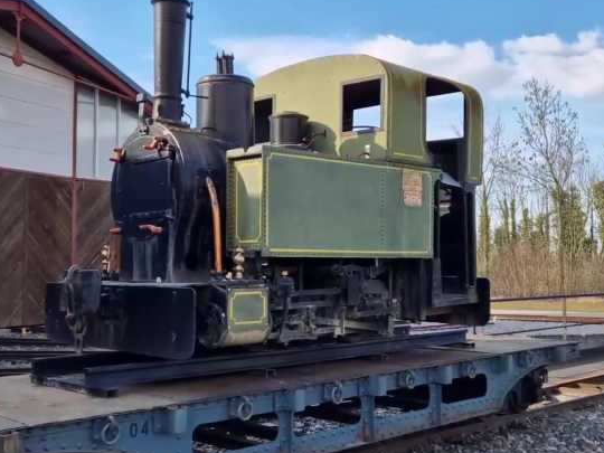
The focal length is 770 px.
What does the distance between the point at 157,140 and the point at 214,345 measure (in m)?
1.52

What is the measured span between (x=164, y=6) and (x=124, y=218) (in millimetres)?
1645

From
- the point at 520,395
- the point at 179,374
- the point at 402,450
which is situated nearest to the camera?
the point at 179,374

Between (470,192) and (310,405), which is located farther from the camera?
(470,192)

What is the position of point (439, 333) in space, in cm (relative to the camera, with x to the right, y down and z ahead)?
(134, 105, 747)

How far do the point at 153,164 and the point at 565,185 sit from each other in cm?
2669

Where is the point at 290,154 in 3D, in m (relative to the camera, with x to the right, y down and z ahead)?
(-0.08, -0.51, 5.48)

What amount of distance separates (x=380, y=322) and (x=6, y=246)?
27.1ft

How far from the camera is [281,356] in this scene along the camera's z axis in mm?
5859

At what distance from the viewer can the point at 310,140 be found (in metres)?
6.56

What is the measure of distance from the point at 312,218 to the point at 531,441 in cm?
311

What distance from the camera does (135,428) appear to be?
4442 mm

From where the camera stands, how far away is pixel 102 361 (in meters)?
5.78

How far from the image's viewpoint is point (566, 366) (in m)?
11.8

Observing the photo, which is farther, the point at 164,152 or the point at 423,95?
the point at 423,95

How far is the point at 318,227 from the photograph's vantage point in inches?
225

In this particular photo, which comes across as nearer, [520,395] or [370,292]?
[370,292]

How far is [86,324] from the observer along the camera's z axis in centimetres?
547

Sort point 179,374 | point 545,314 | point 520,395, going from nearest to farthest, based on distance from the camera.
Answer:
1. point 179,374
2. point 520,395
3. point 545,314

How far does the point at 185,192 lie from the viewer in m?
5.51

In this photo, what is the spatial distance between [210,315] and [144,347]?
19.1 inches

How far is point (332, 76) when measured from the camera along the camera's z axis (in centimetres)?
659

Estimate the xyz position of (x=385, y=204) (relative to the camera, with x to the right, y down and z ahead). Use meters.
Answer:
(0.68, -0.18, 6.27)
